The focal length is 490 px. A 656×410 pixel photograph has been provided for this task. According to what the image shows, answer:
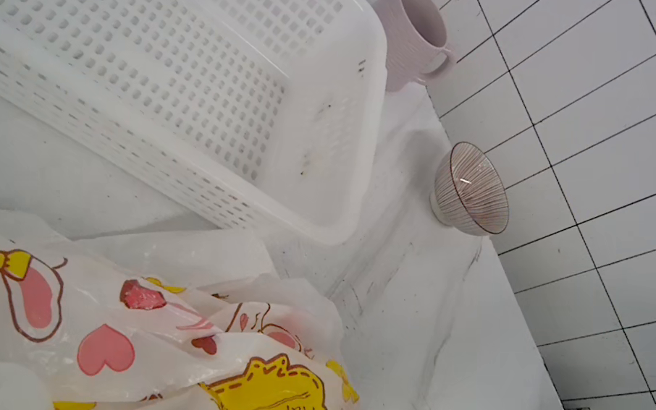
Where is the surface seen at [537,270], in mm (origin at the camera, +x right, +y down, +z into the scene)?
(299, 90, 703)

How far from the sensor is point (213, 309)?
29.5 centimetres

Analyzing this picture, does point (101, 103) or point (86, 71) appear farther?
point (86, 71)

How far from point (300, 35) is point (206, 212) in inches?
8.32

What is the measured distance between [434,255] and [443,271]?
21mm

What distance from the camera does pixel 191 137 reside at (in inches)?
16.38

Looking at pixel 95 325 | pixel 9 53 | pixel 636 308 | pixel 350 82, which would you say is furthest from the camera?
pixel 636 308

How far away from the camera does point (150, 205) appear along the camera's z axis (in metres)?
0.37

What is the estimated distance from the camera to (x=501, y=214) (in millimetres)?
616

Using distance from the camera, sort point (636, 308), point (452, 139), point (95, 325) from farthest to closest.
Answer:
point (452, 139)
point (636, 308)
point (95, 325)

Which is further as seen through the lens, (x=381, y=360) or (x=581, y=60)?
(x=581, y=60)

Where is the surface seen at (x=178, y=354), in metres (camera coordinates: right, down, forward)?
(-0.075, 0.071, 0.241)

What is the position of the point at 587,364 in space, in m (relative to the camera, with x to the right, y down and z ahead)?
(0.356, 0.208, 0.672)

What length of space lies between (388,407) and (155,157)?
29.9 centimetres

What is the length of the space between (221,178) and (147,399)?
0.411ft

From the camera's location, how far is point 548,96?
2.190 feet

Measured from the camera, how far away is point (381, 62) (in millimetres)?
450

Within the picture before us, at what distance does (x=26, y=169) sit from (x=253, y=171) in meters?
0.18

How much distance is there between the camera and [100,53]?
15.26 inches

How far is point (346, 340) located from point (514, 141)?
408 mm

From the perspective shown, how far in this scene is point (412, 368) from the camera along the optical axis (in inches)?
19.38

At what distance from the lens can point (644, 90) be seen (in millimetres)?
594

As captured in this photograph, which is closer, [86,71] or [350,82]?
[86,71]
